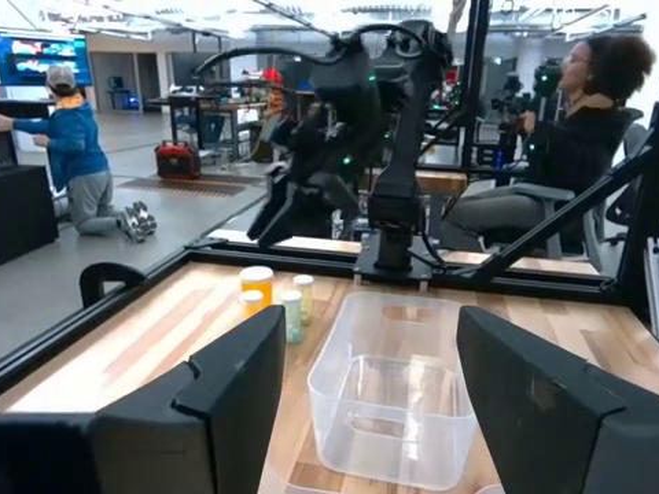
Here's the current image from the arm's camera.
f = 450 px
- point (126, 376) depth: 505 millimetres
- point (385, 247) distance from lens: 766 millimetres
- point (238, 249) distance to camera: 871 millimetres
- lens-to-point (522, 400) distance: 77 millimetres
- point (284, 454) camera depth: 404 millimetres
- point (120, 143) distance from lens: 5100 millimetres
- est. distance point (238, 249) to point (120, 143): 4915 millimetres
